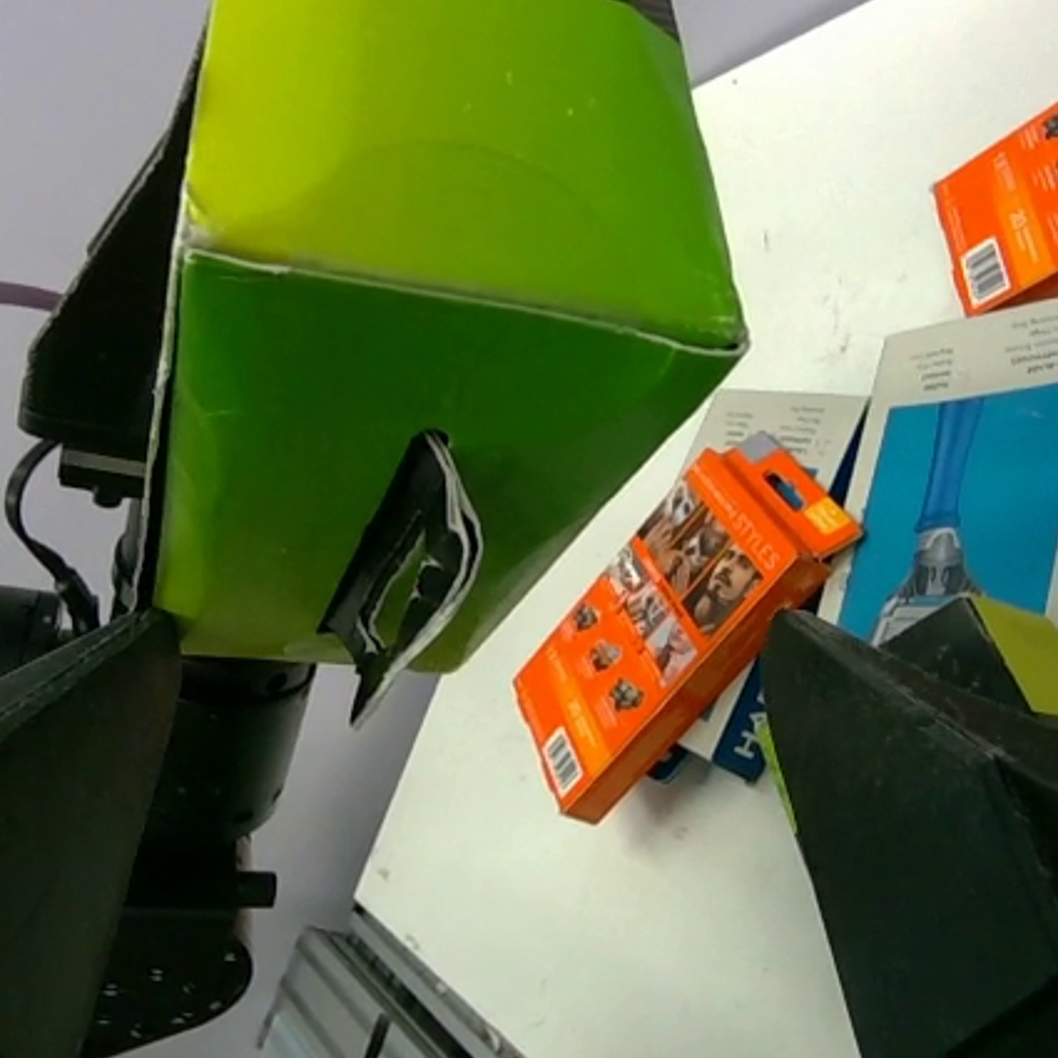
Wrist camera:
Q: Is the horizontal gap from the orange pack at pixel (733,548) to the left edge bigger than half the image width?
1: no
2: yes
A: 2
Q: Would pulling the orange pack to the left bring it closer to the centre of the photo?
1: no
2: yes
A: 2
